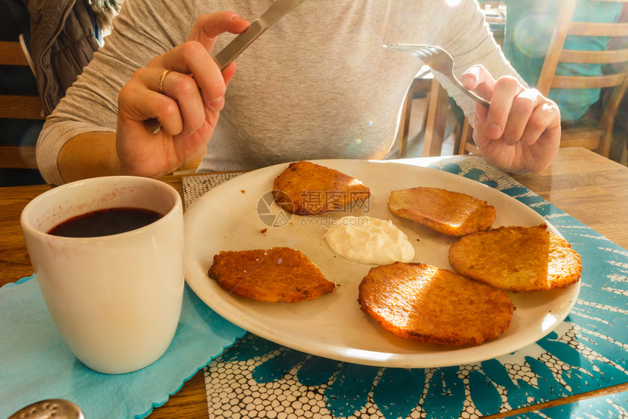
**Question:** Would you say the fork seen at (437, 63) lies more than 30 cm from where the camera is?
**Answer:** yes

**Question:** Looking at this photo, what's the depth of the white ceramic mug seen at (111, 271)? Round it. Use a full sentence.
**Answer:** The estimated depth of the white ceramic mug seen at (111, 271) from the camera is 24 cm.

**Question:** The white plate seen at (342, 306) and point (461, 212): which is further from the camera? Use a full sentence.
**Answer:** Of the white plate seen at (342, 306) and point (461, 212), the one farther from the camera is point (461, 212).

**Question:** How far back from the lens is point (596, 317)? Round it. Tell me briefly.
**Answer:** The camera depth at point (596, 317) is 33 cm.

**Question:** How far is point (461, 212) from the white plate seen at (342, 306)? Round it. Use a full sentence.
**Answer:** The actual distance between point (461, 212) and the white plate seen at (342, 306) is close to 17 cm.

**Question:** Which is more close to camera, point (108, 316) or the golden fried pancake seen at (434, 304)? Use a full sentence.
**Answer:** In this photo, of point (108, 316) and the golden fried pancake seen at (434, 304), the one closer to the camera is point (108, 316).

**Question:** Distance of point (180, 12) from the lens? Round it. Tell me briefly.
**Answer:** Point (180, 12) sits 52 cm from the camera.

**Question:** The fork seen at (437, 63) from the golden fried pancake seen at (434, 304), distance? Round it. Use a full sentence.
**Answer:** The real-world distance between the fork seen at (437, 63) and the golden fried pancake seen at (434, 304) is approximately 26 cm.

